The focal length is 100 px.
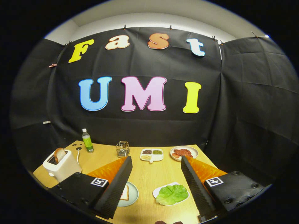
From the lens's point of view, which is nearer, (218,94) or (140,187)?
(140,187)

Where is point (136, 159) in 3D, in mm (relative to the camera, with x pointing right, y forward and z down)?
(-98, 628, 374)

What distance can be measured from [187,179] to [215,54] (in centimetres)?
127.8

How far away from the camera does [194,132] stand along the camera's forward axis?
0.895m

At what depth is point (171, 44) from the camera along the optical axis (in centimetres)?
75.5

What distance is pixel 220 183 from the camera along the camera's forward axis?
0.047m

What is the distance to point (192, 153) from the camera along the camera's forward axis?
0.655 meters

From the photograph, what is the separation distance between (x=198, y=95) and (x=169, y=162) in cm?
67.9

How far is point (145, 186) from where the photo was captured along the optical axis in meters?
0.360

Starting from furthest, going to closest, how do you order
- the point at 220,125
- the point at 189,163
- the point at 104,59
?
the point at 220,125, the point at 104,59, the point at 189,163

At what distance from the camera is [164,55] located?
2.531 feet

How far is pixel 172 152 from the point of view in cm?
67.7

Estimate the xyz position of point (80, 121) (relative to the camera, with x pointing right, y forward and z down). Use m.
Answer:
(-0.681, 0.830, 0.099)

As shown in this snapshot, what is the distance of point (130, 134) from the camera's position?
863mm

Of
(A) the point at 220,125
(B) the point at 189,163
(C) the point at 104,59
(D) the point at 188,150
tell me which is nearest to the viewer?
(B) the point at 189,163

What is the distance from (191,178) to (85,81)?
103.7cm

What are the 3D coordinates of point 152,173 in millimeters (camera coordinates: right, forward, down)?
(10, 473, 392)

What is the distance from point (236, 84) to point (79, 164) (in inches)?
58.82

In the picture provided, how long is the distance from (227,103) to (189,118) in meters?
0.455

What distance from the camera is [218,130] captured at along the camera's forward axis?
0.846m

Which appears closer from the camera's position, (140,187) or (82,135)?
(140,187)

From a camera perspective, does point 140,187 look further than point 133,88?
No

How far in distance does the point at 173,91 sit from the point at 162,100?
0.128 m
